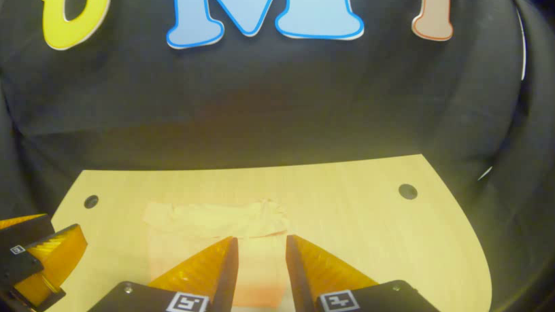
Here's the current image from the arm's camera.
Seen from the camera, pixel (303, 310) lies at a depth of 7.6cm.
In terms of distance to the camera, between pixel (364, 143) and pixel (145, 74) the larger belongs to pixel (364, 143).
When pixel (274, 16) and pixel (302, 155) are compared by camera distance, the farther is pixel (302, 155).
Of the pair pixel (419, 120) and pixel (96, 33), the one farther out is pixel (419, 120).
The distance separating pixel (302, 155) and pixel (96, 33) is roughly 57.3cm.
